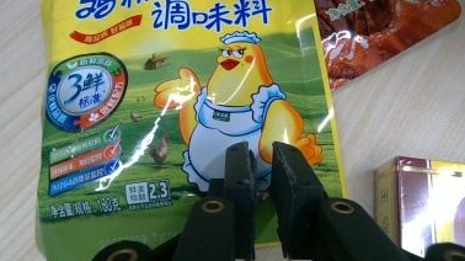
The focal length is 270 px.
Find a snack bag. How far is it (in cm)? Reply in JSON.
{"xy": [186, 76], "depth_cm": 11.9}
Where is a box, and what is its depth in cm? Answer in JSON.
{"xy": [436, 195], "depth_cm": 9.8}
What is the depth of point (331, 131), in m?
0.120
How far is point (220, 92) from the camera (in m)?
0.117
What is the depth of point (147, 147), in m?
0.111
